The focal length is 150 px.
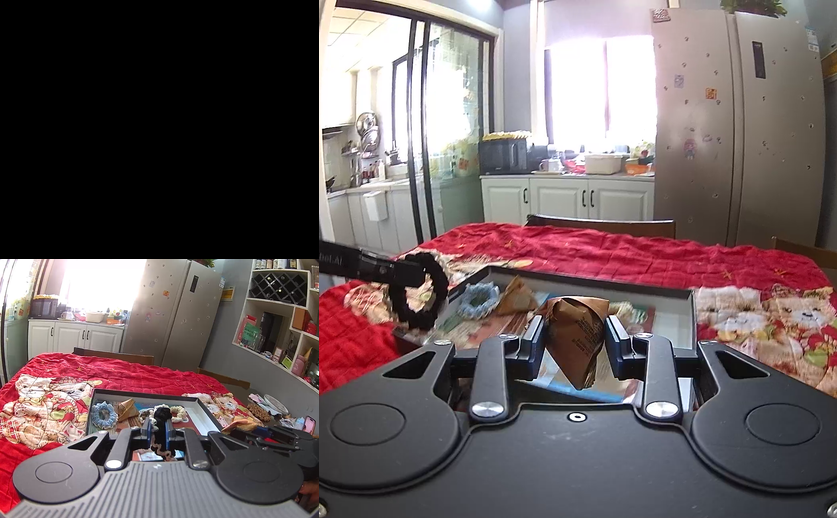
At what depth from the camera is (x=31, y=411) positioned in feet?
0.82

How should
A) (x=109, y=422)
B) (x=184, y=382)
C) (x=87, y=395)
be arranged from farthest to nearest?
(x=184, y=382) > (x=87, y=395) > (x=109, y=422)

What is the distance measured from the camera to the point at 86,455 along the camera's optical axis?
6.1cm

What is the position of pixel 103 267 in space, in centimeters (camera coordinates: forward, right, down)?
(155.6, -80.6, -173.9)

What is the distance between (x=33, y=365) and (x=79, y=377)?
8.42 inches

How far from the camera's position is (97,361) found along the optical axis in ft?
1.97

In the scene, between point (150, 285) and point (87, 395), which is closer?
point (87, 395)

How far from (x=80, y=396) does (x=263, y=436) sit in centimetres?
43.0

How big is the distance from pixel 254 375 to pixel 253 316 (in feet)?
2.16

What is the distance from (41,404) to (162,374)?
49.6 centimetres

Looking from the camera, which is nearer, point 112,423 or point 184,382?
point 112,423

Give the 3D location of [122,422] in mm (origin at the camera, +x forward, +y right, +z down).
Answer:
(325, -82, 85)

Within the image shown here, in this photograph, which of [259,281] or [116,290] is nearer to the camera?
[259,281]

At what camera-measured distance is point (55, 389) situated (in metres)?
0.36

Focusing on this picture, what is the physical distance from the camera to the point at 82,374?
473mm

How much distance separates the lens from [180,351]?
157.6cm

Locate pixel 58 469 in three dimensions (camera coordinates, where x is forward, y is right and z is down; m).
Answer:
(0.047, -0.044, 0.037)

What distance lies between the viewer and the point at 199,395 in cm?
55.9

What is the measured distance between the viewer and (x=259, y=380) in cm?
100.5

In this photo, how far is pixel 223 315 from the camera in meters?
1.44

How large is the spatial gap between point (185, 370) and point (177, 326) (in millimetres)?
515

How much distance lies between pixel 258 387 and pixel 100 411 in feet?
3.85

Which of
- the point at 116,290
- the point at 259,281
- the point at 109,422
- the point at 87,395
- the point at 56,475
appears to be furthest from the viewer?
the point at 116,290
